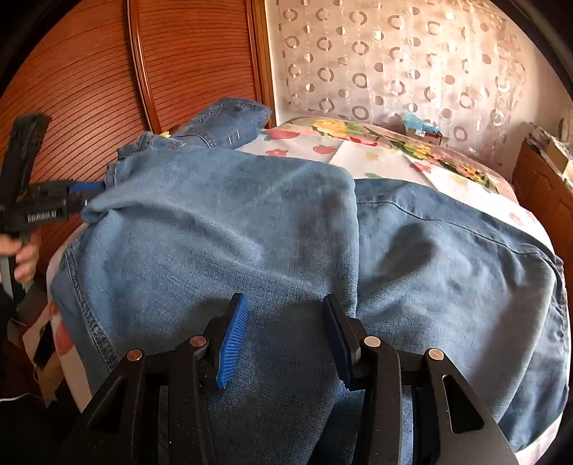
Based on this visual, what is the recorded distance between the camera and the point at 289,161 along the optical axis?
0.210 m

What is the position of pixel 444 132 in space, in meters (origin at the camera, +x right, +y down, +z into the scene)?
(1.290, -0.894, 1.267)

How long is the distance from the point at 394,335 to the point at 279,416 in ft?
0.236

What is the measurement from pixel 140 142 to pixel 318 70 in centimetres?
191.9

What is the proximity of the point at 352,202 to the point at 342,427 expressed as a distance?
0.511 feet

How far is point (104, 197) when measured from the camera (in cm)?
16.5

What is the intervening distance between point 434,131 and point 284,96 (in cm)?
141.4

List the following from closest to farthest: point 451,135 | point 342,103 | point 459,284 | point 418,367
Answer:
point 418,367
point 459,284
point 451,135
point 342,103

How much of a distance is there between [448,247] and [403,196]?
0.223 feet

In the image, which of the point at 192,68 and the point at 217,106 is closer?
the point at 217,106

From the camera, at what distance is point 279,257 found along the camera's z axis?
5.73 inches

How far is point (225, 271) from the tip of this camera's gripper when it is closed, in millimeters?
43

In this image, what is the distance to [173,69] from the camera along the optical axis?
59.4 cm

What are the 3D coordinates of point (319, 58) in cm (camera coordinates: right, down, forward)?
(31.0, -159.9, 139.7)

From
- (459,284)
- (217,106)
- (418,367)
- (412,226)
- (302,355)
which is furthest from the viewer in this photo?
(217,106)

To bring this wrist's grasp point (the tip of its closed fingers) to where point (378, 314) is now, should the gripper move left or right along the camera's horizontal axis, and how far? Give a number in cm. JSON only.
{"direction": "right", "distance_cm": 5.3}

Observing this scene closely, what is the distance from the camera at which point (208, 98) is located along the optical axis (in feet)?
2.654

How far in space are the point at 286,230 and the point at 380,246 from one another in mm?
74

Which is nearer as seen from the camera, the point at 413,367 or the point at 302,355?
the point at 413,367

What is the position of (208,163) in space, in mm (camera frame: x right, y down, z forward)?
(-77, -82, 208)

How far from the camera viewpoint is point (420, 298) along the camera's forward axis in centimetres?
11.7

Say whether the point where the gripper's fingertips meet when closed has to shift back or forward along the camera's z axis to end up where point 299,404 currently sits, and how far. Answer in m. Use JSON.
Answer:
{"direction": "back", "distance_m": 0.049}

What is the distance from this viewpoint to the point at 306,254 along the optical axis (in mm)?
145

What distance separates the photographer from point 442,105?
1.147 metres

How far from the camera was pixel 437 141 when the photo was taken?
121.2cm

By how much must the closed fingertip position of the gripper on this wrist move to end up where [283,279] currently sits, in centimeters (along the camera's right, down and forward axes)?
(-0.1, -1.5, 0.2)
